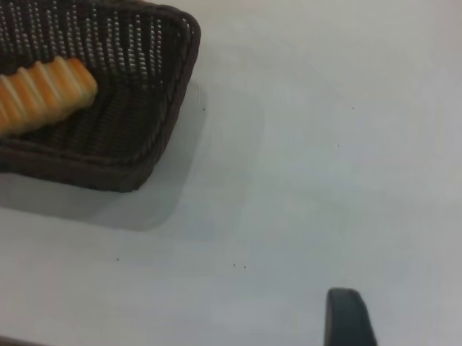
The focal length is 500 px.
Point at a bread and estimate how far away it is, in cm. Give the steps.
Position in the image: (38, 97)
Opposite edges: (28, 68), (47, 123)
Apparent span = sqrt((47 - 28)^2 + (123 - 68)^2) = 58 px
Real span ≈ 5.6 cm
Depth = focal length * real span / apparent span = 500 * 5.6 / 58 = 48.3 cm
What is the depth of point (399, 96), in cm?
57.8
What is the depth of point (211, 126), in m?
0.54
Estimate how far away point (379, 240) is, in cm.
48.1
